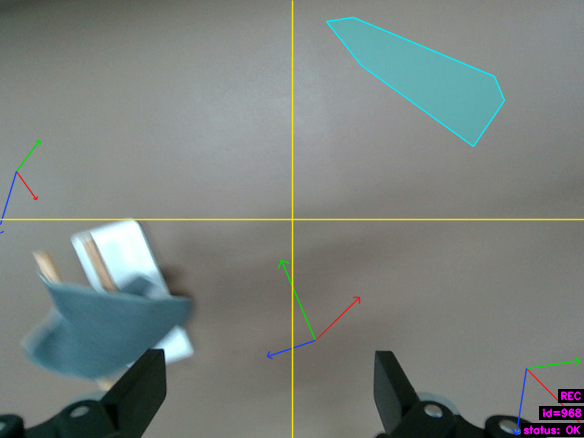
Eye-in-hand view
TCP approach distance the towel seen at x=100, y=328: 28.5 cm
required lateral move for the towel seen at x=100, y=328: left
